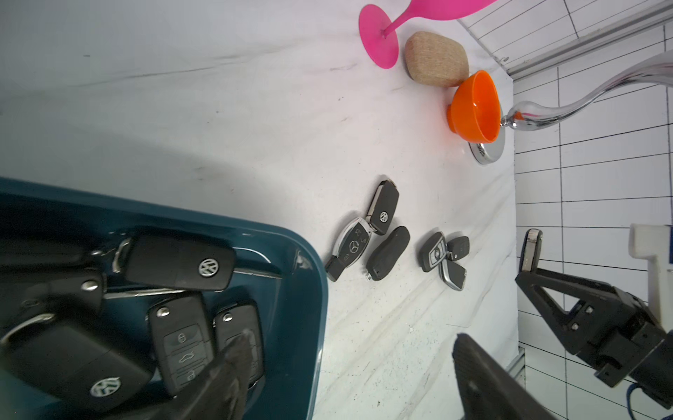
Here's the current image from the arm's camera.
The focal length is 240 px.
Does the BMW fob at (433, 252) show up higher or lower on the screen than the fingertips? The BMW fob at (433, 252) is higher in the image.
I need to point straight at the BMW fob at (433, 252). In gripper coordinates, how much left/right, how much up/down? In the gripper's own frame, pointing the fingers straight at the BMW fob at (433, 252) calls for a shift of 12.9 cm to the right and 12.5 cm down.
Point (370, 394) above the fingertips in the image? No.
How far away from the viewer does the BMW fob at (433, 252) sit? Along the camera's viewing axis, the BMW fob at (433, 252) is 35.6 cm out.
